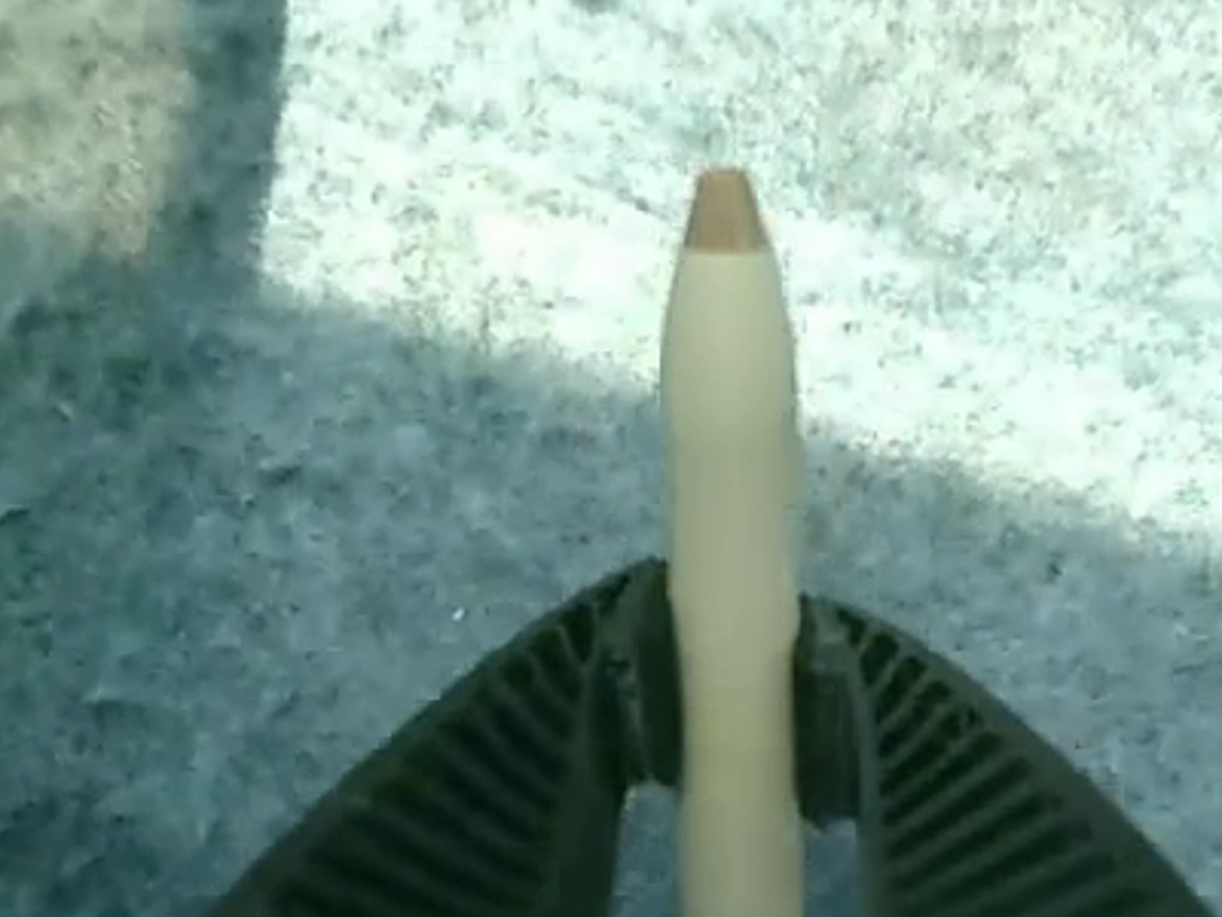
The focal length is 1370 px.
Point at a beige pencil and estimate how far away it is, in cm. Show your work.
Location: (725, 420)
Endpoints: (677, 631), (796, 629)
Size in pixels = sqrt((796 - 677)^2 + (631 - 629)^2) = 119 px
True size ≈ 1.0 cm
Depth = focal length * true size / size in pixels = 1370 * 1.0 / 119 = 11.5 cm
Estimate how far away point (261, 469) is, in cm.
17.1
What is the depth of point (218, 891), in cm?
17.1
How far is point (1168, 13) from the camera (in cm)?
17.4
